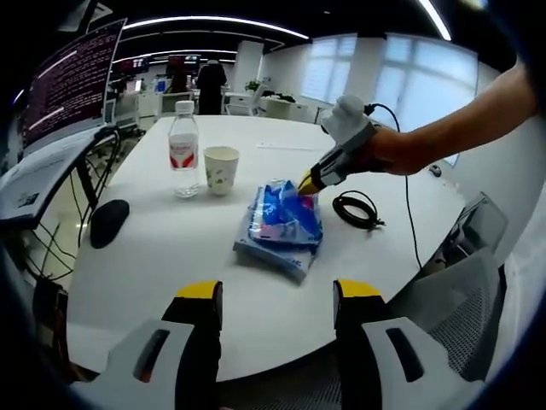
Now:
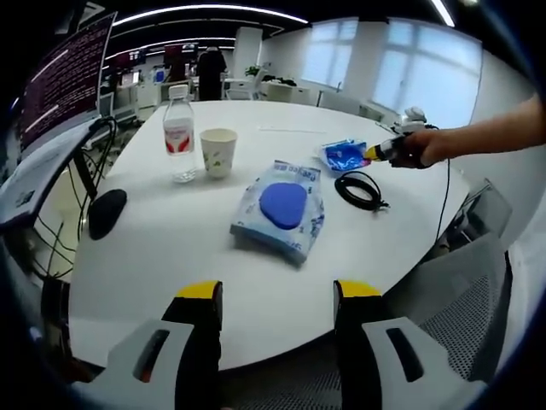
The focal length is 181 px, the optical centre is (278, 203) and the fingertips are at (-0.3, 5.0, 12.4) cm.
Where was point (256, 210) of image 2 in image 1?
[257, 228]
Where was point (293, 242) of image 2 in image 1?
[294, 259]
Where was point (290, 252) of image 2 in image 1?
[290, 269]
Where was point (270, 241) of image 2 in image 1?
[271, 258]
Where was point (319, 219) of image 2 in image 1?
[318, 237]
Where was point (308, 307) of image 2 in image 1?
[307, 322]
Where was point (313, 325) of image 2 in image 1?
[313, 337]
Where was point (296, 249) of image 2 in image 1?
[296, 267]
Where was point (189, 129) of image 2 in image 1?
[194, 145]
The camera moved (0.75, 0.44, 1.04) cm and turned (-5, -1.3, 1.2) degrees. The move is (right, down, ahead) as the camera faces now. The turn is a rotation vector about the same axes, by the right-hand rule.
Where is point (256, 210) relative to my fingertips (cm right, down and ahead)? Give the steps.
Match in image 1: (257, 228)
Lens distortion: small
Without the rotation = (257, 228) rotated by (5, 1.3, -1.2) degrees = (262, 212)
Shift in x = 262 - 256 = 6 px, too small to triangulate
Depth ≈ 25.8 cm
Right of the camera = (x - centre x) * depth / focal length = (256 - 278) * 25.8 / 181 = -3.1 cm
Down from the camera = (y - centre y) * depth / focal length = (210 - 203) * 25.8 / 181 = 1.0 cm
From the fingertips = (right, down, depth) - fingertips = (-3.1, 1.0, 25.8) - (-0.3, 5.0, 12.4) = (-2.8, -4.0, 13.4) cm
Would closing now pinch that exact spot? no
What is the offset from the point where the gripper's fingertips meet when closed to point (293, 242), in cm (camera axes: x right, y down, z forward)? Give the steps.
Match in image 1: (294, 259)
Lens distortion: small
Without the rotation = (294, 259) rotated by (5, 1.3, -1.2) degrees = (299, 242)
Shift in x = 299 - 293 = 6 px, too small to triangulate
Depth ≈ 23.1 cm
Right of the camera ≈ 2.1 cm
Down from the camera ≈ 5.0 cm
From the fingertips = (right, down, depth) - fingertips = (2.1, 5.0, 23.1) - (-0.3, 5.0, 12.4) = (2.4, 0.0, 10.7) cm
Would closing now pinch that exact spot? no
